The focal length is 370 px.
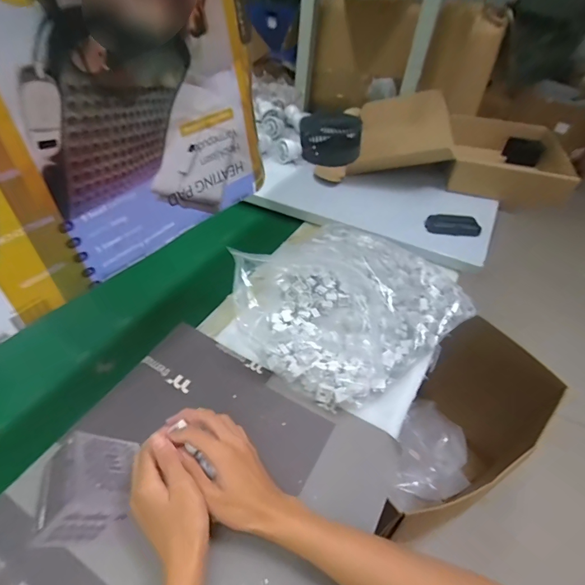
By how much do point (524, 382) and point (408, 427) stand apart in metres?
0.374

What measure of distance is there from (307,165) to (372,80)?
426 mm

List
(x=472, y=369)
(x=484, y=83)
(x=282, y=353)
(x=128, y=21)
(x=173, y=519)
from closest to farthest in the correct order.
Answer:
(x=128, y=21)
(x=173, y=519)
(x=282, y=353)
(x=472, y=369)
(x=484, y=83)

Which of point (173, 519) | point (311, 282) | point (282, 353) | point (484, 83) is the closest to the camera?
point (173, 519)

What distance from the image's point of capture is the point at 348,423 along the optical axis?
494mm

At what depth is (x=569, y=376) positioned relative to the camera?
3.989ft

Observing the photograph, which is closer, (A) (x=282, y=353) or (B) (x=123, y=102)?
(B) (x=123, y=102)

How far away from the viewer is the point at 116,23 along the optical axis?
0.900ft

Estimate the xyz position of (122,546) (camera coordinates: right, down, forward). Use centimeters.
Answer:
(-17.4, 26.0, 38.3)

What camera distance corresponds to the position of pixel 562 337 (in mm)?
1094

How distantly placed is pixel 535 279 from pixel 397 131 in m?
0.608

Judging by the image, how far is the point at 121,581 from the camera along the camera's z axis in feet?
1.188

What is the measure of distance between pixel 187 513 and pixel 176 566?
0.041 metres

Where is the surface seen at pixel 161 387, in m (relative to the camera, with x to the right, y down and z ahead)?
(-0.184, 0.133, 0.523)

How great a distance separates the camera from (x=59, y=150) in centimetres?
26.7

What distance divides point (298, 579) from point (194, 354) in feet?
1.006

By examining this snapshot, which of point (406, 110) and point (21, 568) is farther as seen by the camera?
point (406, 110)

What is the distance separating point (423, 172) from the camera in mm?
935

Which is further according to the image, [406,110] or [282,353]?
[406,110]

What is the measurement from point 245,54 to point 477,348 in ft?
2.966

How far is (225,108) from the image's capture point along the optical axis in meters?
0.384

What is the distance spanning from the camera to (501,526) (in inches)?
46.88

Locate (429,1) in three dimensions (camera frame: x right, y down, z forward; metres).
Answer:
(0.355, -0.752, 0.968)
